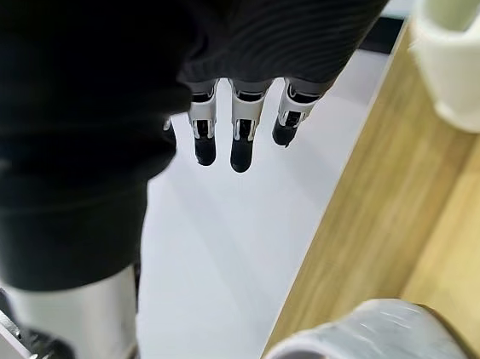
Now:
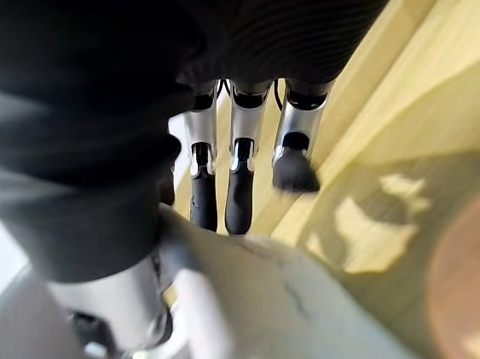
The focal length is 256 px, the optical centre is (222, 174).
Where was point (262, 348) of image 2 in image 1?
out of view
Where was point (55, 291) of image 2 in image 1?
on the gripper
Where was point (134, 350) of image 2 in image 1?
out of view
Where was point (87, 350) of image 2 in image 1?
out of view
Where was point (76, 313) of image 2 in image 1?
on the gripper
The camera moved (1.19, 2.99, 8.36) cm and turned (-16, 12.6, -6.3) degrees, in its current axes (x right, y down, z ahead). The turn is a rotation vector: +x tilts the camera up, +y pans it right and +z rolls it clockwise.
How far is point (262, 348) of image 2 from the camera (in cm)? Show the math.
In image 1: out of view, so can't triangulate
Estimated depth ~ 6.0 cm
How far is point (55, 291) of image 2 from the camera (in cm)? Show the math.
In image 1: it moves with the camera, so can't triangulate
Estimated depth ~ 6.5 cm
